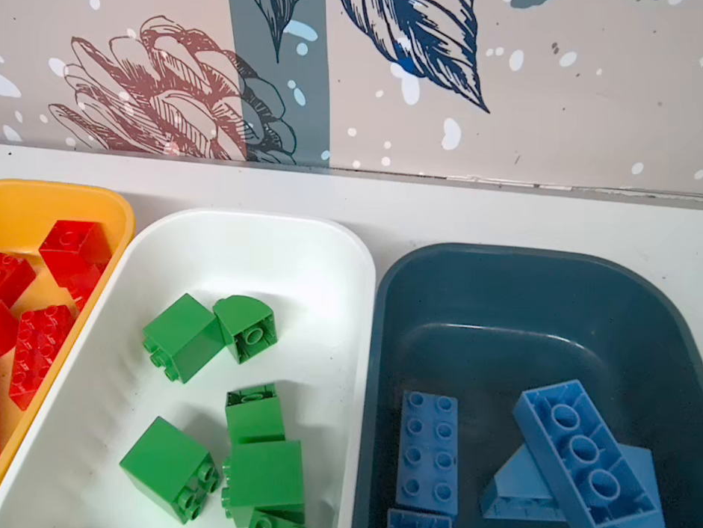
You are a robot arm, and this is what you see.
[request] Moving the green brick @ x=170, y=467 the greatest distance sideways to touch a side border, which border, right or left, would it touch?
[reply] Right.
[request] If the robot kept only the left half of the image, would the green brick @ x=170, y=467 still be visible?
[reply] Yes.
